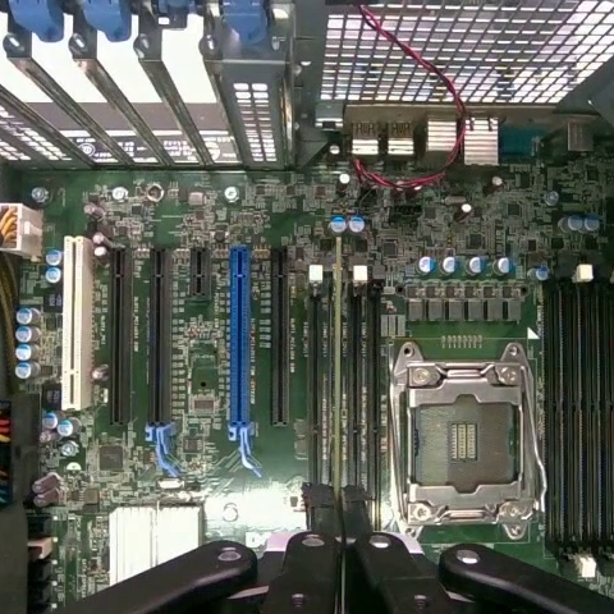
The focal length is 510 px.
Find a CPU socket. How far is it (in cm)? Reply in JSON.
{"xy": [470, 467], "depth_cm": 26.1}
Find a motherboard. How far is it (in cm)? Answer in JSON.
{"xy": [242, 338], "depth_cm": 25.5}
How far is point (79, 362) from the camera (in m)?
0.25
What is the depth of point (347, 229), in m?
0.26
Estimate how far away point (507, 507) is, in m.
0.26
